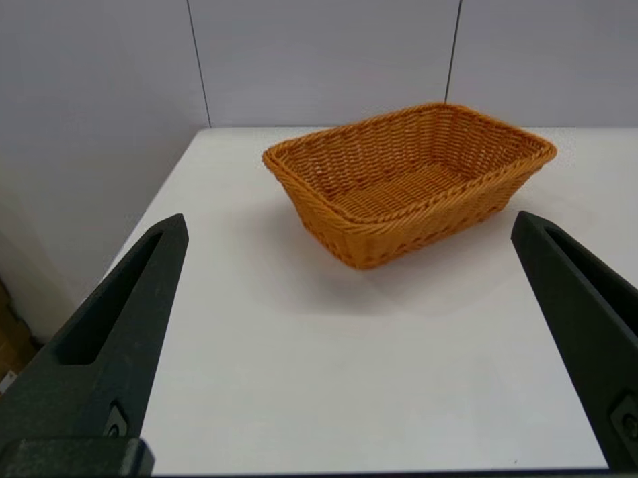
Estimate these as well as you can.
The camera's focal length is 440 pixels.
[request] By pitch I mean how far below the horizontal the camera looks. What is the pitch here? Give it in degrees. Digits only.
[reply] 39
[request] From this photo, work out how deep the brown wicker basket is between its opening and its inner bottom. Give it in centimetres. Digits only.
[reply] 8
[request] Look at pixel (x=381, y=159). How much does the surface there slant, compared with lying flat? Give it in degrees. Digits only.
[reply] 73
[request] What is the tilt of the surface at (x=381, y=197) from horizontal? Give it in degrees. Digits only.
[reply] 0
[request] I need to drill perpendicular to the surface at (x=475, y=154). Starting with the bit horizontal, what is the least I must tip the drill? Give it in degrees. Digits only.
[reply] 13
